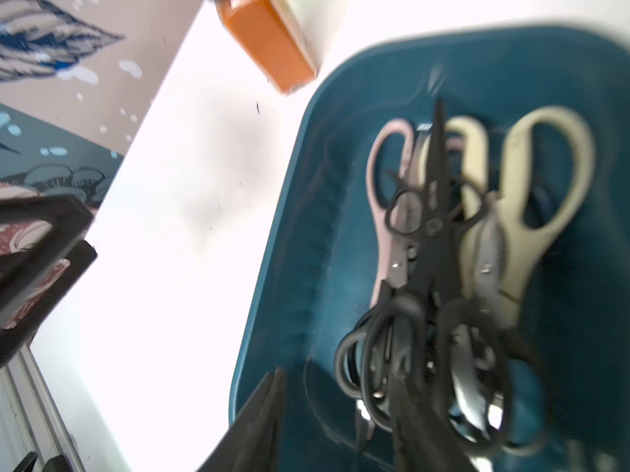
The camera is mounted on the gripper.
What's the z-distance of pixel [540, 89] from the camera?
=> 14.3cm
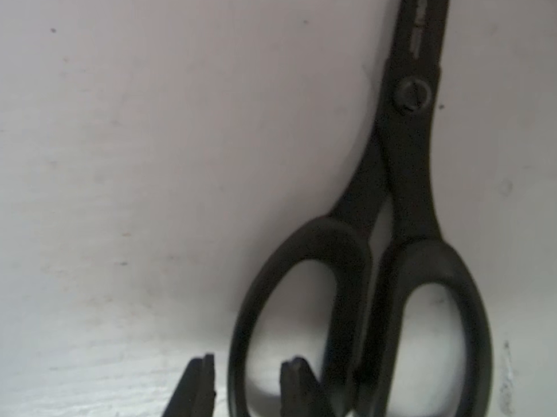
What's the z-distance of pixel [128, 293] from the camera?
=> 11.1cm
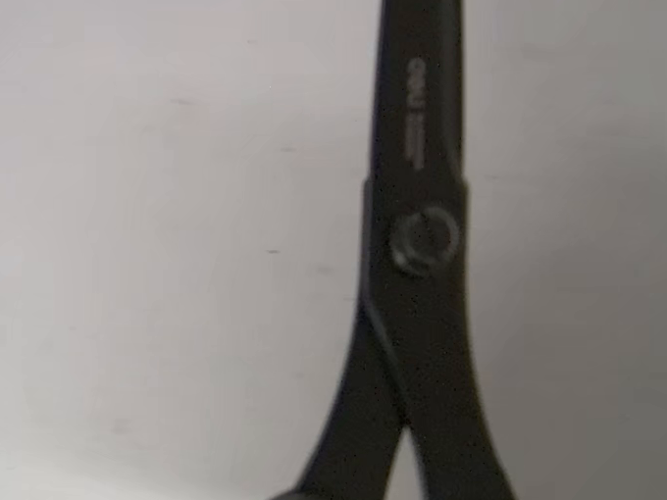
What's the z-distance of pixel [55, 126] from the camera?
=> 19.0cm
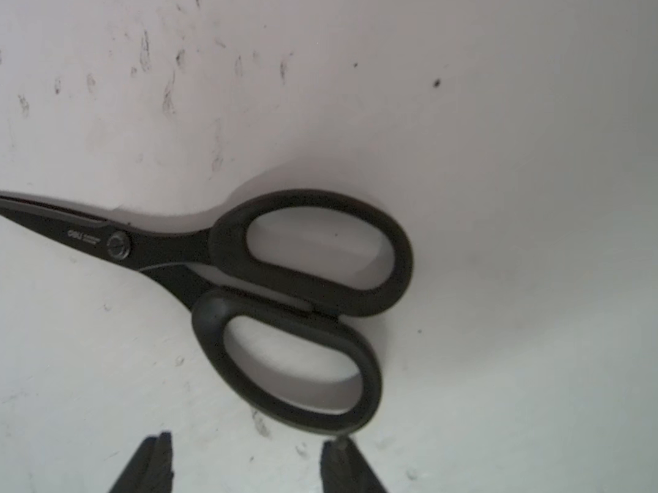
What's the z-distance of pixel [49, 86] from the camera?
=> 14.6cm
